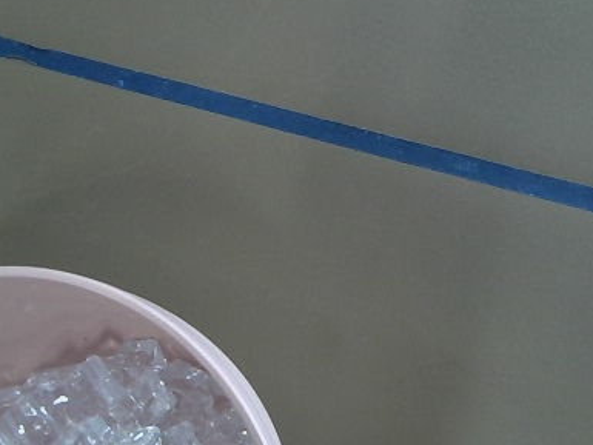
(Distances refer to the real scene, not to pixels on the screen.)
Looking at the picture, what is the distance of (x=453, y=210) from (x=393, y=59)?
0.073 m

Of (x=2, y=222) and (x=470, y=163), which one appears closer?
(x=470, y=163)

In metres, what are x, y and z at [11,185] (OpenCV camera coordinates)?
(-0.140, -0.018, 0.360)

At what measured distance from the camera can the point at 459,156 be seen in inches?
12.33

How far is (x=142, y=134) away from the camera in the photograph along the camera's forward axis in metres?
0.346

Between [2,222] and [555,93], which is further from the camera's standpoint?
[2,222]

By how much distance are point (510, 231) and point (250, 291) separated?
121 mm

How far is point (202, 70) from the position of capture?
341mm

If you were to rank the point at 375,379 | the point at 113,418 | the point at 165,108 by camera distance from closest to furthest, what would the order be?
the point at 113,418, the point at 375,379, the point at 165,108

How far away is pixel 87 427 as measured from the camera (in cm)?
29.3

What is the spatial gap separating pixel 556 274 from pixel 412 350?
0.233ft

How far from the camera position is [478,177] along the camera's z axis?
0.311m

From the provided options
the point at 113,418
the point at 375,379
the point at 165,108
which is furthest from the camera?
the point at 165,108

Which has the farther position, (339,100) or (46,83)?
(46,83)

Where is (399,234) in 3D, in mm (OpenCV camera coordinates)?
(46, 6, 317)

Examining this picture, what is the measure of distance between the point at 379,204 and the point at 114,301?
0.426 feet

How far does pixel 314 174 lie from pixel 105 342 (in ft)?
0.394

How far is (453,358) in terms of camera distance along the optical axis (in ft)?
1.015

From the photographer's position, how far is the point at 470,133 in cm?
31.3

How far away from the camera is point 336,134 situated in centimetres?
32.6

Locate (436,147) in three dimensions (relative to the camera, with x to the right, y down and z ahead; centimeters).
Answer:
(6.2, -3.4, 31.6)

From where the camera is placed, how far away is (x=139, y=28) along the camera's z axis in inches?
13.74

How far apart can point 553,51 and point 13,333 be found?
0.860ft
